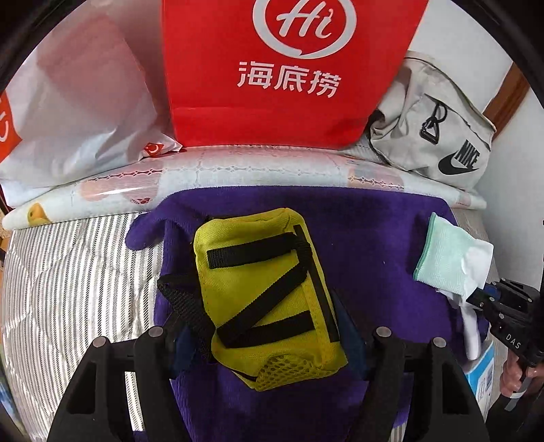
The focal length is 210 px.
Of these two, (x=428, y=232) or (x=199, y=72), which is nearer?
(x=199, y=72)

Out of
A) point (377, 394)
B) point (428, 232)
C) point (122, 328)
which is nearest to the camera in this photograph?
point (377, 394)

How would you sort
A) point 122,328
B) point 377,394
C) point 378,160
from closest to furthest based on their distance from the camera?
point 377,394
point 122,328
point 378,160

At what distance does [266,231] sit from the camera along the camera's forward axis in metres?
0.116

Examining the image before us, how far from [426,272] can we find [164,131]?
311 millimetres

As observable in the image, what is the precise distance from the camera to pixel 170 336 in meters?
0.073

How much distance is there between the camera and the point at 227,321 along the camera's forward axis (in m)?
0.096

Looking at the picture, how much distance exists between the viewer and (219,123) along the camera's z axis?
0.612ft

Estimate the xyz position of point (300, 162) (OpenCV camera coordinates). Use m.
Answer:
(0.028, -0.065, 0.176)

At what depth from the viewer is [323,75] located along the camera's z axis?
145 millimetres

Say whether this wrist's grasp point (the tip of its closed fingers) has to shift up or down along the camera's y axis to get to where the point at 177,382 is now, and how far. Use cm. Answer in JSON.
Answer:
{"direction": "down", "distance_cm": 4.9}

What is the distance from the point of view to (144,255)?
0.500ft

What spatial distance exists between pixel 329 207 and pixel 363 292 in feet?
0.268

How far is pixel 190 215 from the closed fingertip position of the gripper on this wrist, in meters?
0.073

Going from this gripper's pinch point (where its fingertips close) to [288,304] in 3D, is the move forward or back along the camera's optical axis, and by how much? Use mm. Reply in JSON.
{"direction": "back", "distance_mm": 29}

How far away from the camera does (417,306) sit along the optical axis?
17.1cm

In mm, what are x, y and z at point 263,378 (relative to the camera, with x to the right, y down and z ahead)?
(-3, 75, 92)

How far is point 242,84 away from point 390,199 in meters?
0.182

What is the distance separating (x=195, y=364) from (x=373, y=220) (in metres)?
0.197

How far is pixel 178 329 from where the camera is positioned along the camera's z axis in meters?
0.078

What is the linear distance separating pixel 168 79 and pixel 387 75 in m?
0.215

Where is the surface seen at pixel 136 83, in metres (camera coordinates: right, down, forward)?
(-0.122, -0.141, 0.124)

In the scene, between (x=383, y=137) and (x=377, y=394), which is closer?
(x=377, y=394)

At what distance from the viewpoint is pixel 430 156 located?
0.211 meters

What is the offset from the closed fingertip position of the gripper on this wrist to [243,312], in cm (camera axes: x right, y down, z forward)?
(-1.2, 0.3, -3.2)

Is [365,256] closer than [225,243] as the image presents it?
No

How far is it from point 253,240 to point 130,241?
0.102 metres
